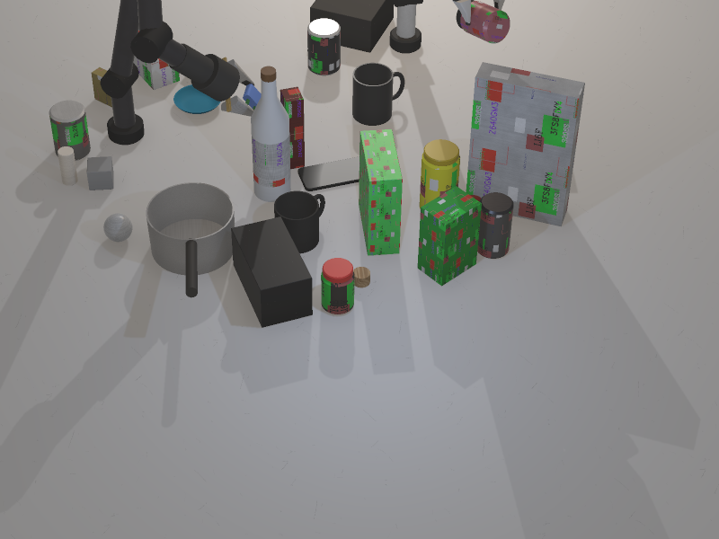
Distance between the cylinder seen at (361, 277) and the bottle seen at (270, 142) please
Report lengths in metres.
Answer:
about 0.33 m
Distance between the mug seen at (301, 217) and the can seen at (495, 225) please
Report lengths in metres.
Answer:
about 0.40 m
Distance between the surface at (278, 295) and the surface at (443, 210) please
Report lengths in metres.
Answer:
about 0.35 m
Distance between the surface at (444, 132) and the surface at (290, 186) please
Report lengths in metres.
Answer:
about 0.38 m
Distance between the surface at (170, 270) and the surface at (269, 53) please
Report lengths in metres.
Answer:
about 0.75 m
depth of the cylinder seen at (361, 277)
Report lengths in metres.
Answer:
about 2.86 m
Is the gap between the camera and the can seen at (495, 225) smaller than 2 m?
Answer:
no
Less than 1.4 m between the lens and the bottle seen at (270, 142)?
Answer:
no
